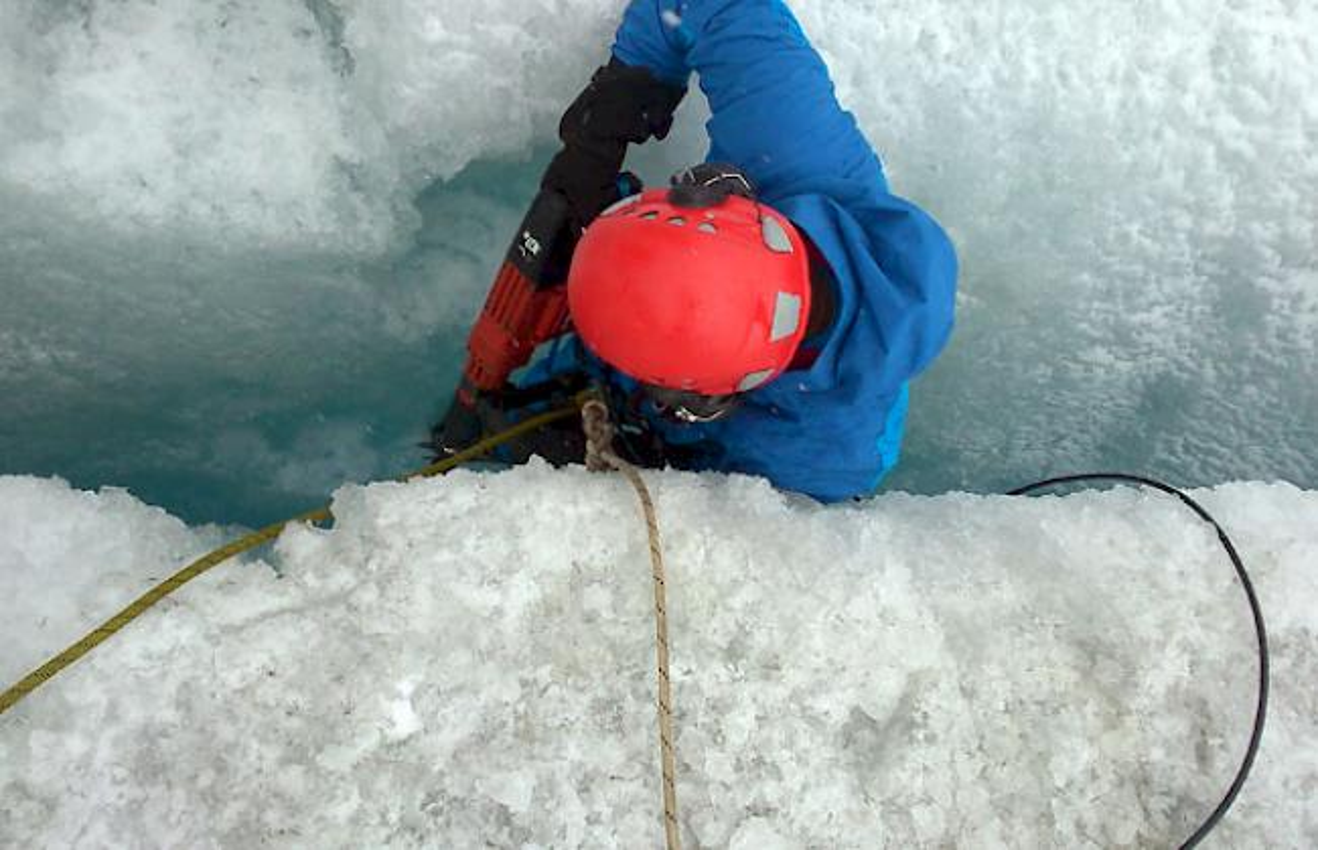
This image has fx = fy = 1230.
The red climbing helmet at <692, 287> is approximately 0.8 feet in width.
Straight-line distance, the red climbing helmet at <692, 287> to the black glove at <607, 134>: 1.6 feet.
